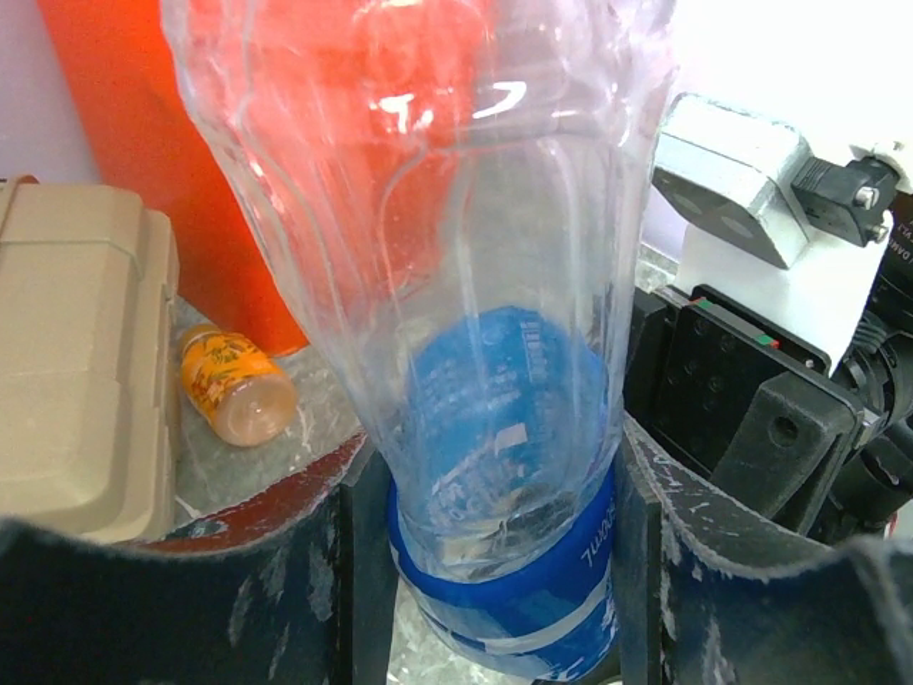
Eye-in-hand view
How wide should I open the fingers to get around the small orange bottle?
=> About 6 centimeters
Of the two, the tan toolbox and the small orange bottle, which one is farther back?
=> The small orange bottle
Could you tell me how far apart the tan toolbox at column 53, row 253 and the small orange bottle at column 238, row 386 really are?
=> About 16 centimeters
